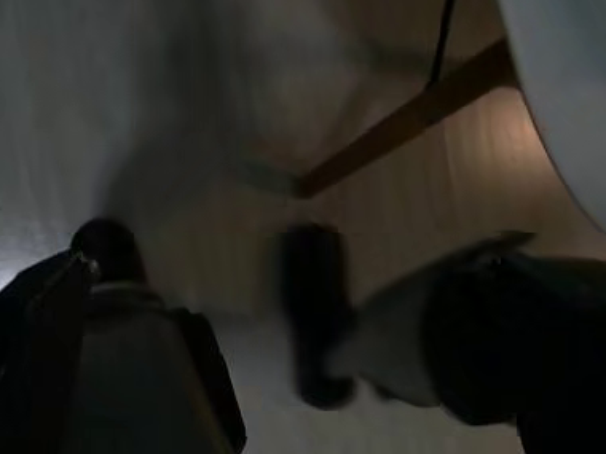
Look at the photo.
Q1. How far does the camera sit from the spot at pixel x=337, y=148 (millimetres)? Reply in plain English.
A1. The depth is 684 millimetres.

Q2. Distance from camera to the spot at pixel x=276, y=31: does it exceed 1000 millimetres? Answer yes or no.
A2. no

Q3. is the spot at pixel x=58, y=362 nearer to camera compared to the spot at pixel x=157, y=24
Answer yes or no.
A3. yes

